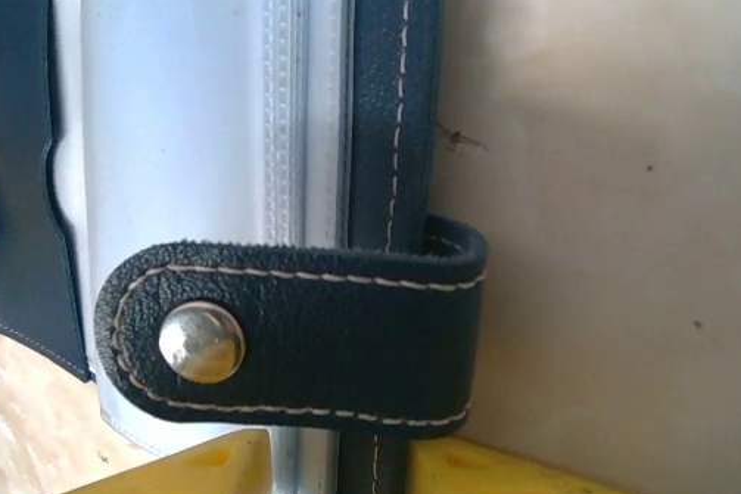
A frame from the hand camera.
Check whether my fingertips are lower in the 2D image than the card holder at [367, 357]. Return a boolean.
True
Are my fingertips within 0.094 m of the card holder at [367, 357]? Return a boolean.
True
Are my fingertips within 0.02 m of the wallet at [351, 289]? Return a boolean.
False
